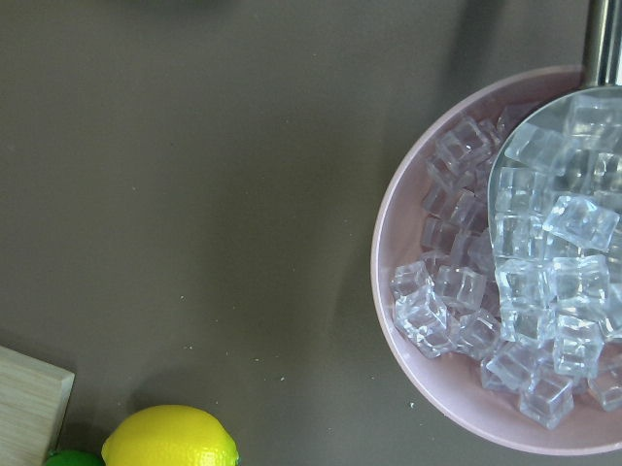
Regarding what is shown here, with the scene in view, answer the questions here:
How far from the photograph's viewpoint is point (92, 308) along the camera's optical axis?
1.143ft

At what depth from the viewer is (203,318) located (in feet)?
1.12

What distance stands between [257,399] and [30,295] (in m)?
0.20

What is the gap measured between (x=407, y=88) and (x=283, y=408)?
0.26m

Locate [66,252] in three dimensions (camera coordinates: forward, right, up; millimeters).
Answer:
(347, -190, -17)

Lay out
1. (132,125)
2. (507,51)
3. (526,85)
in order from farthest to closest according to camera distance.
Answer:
(132,125)
(507,51)
(526,85)

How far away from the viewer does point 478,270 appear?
0.27m

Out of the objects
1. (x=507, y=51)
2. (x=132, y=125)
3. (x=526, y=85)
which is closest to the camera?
(x=526, y=85)

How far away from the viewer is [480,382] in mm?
285

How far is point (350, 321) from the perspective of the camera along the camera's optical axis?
0.34m

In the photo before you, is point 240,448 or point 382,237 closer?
point 382,237

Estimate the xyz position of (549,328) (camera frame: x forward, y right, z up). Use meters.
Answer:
(0.243, 0.129, -0.053)

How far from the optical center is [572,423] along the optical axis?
25.2cm

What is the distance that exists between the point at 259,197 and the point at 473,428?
204 mm

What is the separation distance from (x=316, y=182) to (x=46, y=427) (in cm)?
27.4

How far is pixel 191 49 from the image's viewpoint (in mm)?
329

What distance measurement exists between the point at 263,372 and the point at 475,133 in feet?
0.74

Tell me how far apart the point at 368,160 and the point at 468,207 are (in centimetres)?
8.0

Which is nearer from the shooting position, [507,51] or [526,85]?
[526,85]

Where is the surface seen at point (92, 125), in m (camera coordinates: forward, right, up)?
(0.338, -0.165, 0.080)

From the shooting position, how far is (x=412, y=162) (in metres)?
0.23

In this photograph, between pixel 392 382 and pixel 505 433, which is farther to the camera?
pixel 392 382

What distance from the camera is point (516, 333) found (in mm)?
247
